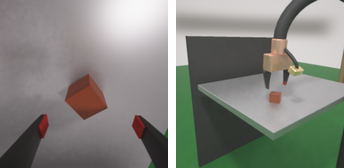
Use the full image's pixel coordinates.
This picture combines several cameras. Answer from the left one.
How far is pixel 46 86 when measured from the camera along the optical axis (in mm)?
166

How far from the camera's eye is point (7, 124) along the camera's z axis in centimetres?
21.2

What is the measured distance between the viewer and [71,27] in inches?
4.79

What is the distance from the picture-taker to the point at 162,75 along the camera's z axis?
0.154m

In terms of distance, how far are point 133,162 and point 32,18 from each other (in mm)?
406

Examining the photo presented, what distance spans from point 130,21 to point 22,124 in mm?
272

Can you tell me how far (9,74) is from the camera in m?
0.155

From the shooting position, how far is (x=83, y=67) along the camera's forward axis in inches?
5.84

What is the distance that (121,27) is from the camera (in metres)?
0.121

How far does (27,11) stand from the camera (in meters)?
0.114

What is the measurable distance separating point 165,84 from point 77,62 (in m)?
0.153

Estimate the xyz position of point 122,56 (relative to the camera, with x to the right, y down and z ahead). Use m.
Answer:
(0.057, -0.042, 0.140)

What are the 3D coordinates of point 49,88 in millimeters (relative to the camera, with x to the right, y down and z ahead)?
(-61, 6, 168)

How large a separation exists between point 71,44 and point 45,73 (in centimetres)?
6.3
